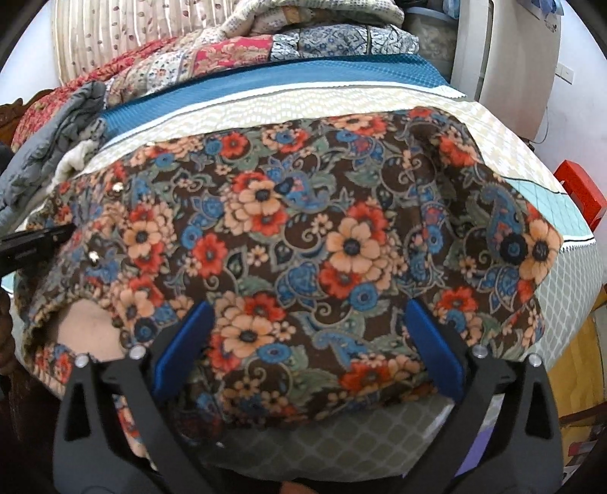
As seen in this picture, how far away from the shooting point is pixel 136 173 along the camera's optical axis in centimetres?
13.2

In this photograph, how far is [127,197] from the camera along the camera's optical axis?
0.126 metres

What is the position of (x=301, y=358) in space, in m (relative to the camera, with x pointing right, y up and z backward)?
(-0.001, -0.053, -0.098)

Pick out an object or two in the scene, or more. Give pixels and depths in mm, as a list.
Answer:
- garment (304,228): 123 mm

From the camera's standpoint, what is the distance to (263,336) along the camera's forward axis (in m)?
0.106

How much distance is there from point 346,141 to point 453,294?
109 mm

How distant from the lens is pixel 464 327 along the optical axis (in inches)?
3.67

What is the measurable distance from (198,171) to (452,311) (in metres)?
0.174

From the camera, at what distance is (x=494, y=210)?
8.5 cm

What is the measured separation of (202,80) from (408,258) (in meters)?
0.724

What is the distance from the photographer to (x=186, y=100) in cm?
41.9

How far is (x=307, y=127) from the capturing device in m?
0.146

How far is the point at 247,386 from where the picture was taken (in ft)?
0.304

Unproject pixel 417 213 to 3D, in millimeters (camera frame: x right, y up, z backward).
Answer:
(62, 17, -117)

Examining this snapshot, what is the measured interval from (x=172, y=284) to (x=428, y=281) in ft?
0.461

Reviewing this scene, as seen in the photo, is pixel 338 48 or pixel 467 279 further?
pixel 338 48

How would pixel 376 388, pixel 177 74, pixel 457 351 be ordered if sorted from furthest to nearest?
1. pixel 177 74
2. pixel 376 388
3. pixel 457 351

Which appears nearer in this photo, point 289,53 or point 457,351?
point 457,351
